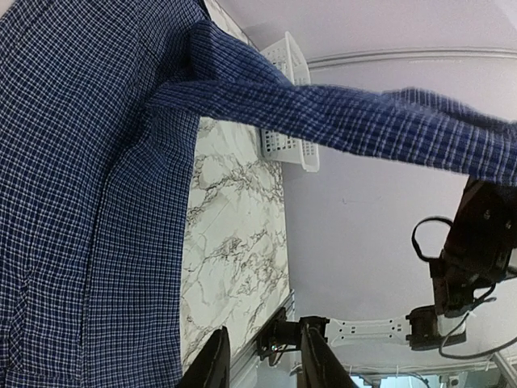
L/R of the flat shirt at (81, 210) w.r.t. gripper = Left
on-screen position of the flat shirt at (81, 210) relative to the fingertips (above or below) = Above
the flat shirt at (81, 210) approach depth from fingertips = 11.3 centimetres
